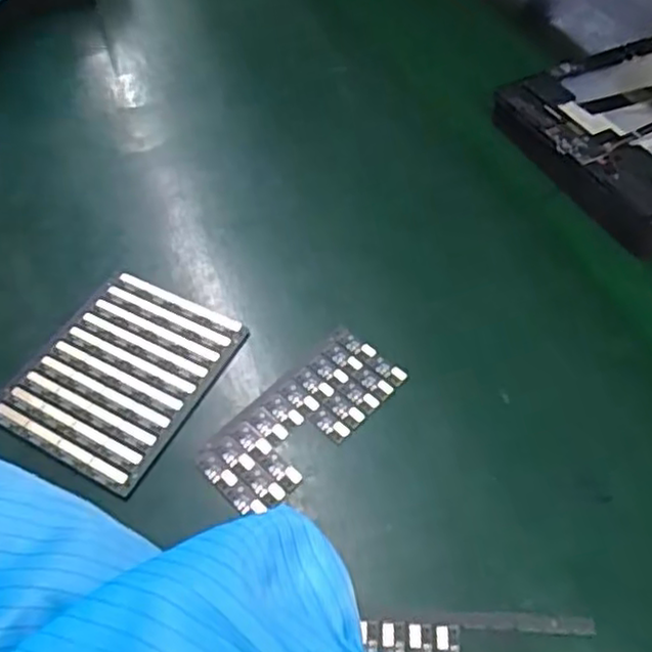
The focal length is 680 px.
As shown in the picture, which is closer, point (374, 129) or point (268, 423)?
point (268, 423)

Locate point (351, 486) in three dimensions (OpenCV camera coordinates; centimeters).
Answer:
(1.1, 6.9, 31.1)

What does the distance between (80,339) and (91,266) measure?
0.051 meters

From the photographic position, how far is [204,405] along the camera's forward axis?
1.108ft

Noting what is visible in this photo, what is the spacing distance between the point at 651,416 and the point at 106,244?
307mm

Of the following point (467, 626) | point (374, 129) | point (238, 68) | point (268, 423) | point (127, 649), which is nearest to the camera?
point (127, 649)

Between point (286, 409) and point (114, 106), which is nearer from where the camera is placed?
point (286, 409)

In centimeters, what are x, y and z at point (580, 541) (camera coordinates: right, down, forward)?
(10.5, 8.7, 29.4)

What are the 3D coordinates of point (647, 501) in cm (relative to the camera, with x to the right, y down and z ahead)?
(13.7, 7.3, 30.3)

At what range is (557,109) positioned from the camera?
0.434 meters

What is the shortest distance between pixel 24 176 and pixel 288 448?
0.274 metres

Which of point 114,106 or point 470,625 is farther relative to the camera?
point 114,106

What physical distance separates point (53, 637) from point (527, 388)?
22.7cm

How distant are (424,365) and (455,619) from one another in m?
0.117

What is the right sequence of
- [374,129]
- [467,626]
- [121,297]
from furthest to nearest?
1. [374,129]
2. [121,297]
3. [467,626]

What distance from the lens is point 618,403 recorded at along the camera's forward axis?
33.4 cm

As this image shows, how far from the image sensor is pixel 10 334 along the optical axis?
0.375 metres

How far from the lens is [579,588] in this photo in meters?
0.284

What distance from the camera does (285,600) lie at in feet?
0.707

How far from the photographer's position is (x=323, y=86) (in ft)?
1.594

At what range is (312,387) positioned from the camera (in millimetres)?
338

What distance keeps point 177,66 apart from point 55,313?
0.239 m

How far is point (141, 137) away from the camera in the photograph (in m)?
0.467
